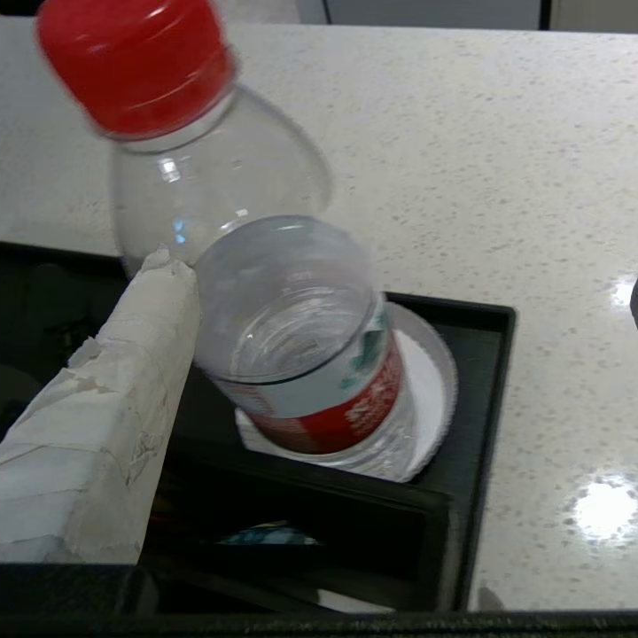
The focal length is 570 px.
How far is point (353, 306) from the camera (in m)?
0.16
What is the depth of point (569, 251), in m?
0.32
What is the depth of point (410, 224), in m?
0.34
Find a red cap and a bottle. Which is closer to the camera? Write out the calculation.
Red cap: at (139, 56), depth ≈ 10.4 cm
Bottle: at (217, 169), depth ≈ 12.6 cm
Compare the depths: 10.4 < 12.6
Closer to the camera: red cap
